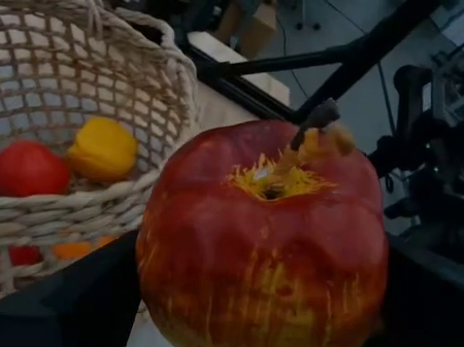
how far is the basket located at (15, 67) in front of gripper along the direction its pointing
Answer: Approximately 30.7 cm
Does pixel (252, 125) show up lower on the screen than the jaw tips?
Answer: No
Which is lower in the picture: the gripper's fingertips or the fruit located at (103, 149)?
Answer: The gripper's fingertips
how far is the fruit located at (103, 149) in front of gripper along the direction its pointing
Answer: Approximately 30.2 cm
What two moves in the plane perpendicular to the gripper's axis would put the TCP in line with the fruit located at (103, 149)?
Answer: Left by 16.4 cm and down by 3.9 cm
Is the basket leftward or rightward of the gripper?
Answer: Left
